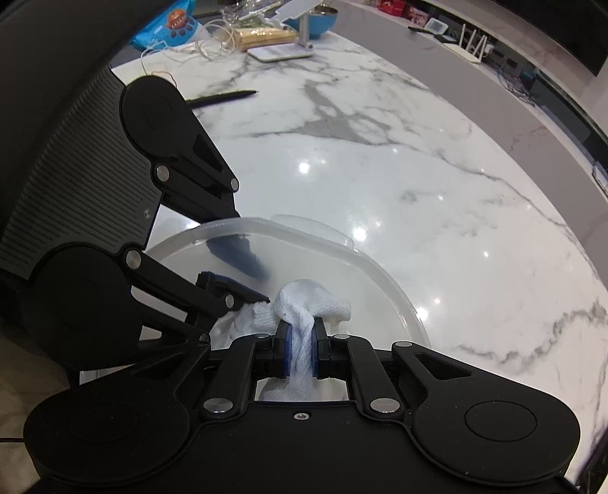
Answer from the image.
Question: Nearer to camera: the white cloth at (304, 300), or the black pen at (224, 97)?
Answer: white cloth

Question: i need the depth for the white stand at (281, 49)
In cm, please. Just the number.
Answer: 47.0

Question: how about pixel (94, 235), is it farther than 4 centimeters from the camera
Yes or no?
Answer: Yes.

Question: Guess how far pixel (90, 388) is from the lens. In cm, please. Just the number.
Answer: 5.0

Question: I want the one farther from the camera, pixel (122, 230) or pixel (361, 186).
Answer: pixel (361, 186)

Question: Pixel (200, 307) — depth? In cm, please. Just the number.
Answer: 12.2

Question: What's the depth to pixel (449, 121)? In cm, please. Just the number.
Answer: 43.6

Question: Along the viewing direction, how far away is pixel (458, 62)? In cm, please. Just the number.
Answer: 103.7

